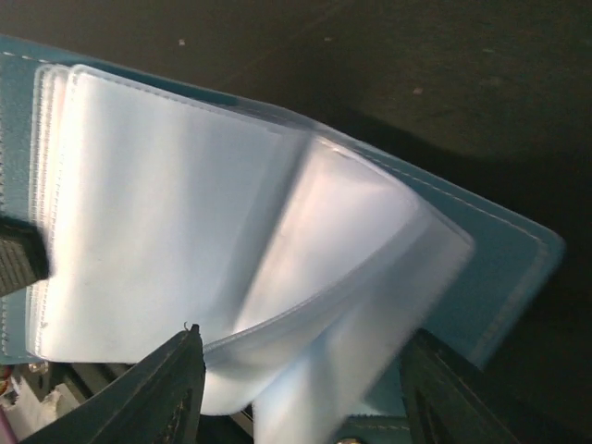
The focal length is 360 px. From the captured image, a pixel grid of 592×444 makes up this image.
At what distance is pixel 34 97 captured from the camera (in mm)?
83

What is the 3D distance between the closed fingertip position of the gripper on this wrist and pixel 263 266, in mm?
34

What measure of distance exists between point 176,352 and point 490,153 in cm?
9.5

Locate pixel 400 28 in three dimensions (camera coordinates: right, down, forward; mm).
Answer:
(33, -59, 109)

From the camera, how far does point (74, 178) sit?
92 mm

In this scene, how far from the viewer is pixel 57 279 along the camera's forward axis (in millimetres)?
104

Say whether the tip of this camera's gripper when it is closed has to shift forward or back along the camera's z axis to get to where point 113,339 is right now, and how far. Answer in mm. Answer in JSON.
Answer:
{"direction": "forward", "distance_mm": 22}

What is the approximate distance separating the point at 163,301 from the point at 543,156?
0.115 meters

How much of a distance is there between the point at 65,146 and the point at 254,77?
3.08 inches

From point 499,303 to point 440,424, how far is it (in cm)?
3.9

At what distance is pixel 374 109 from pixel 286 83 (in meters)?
0.037

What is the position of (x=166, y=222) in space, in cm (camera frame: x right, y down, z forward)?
(-3.5, 0.0, 10.1)

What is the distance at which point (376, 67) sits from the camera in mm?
114

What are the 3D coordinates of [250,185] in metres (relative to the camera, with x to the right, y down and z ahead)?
(-0.012, -0.011, 0.103)

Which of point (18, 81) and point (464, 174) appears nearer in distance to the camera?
point (18, 81)

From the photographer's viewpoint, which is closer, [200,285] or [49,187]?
[49,187]

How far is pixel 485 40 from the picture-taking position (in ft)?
0.318

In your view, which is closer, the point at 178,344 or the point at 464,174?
the point at 178,344

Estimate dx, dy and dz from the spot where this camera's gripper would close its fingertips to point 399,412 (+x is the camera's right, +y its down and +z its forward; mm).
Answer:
(31, 27, 20)

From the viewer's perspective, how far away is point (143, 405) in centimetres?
6.3

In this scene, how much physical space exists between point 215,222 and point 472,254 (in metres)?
0.074

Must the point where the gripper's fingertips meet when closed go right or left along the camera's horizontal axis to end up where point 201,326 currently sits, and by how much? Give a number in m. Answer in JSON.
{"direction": "left", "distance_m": 0.033}

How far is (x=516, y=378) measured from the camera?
0.098 meters

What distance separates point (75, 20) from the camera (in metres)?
0.216

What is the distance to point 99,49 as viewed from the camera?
0.204 metres
